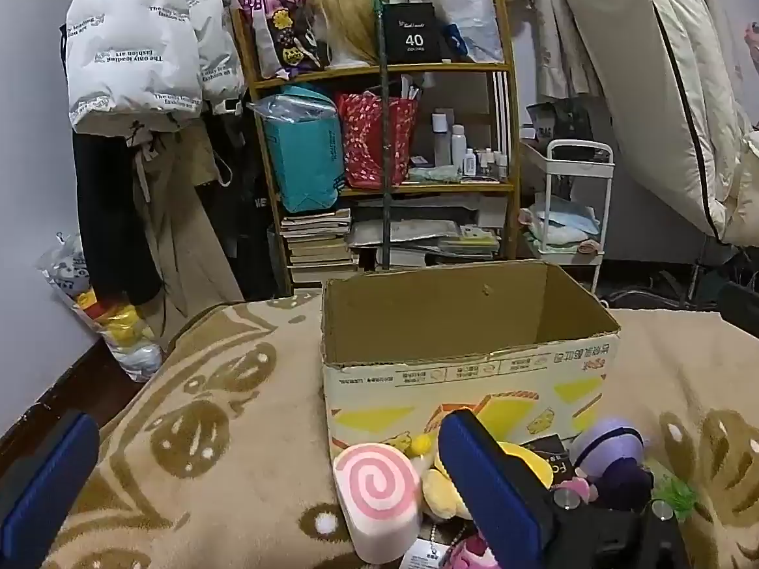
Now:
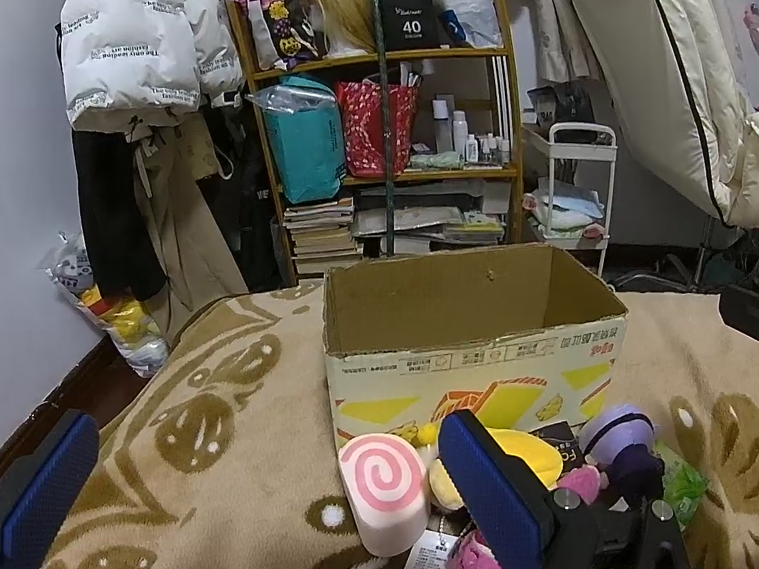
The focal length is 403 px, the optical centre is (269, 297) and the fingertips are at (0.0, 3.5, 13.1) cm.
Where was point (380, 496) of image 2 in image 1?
[374, 504]
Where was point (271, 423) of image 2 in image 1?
[266, 430]
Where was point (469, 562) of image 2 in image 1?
out of view
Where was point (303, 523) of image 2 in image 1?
[296, 529]
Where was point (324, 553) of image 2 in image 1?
[317, 560]
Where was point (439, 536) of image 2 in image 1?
[430, 544]
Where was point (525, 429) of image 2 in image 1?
[516, 441]
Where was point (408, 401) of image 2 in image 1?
[402, 411]
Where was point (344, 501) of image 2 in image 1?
[338, 509]
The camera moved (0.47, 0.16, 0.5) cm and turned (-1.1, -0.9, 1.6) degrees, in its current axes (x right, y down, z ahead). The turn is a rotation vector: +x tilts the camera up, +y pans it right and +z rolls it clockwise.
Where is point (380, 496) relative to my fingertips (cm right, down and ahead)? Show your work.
Match in image 1: (374, 504)
Lens distortion: too large to triangulate
Estimated depth ≈ 21.8 cm
Right of the camera ≈ 6.8 cm
Down from the camera ≈ 12.2 cm
Offset = (right, down, depth) − fingertips = (6.8, 12.2, 21.8) − (0.0, 3.5, 13.1) = (6.8, 8.7, 8.7) cm
Between the fingers? no
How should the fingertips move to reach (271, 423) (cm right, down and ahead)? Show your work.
Match in image 1: (266, 430)
Lens distortion: small
With the camera's turn undone = (266, 430) rotated by (1.1, 0.9, -1.6) degrees = (276, 421)
Shift in x = 276 − 271 = 5 px, too small to triangulate
Estimated depth ≈ 36.8 cm
Right of the camera ≈ 0.2 cm
Down from the camera ≈ 12.0 cm
Offset = (right, down, depth) − fingertips = (0.2, 12.0, 36.8) − (0.0, 3.5, 13.1) = (0.2, 8.5, 23.7) cm
Between the fingers? no
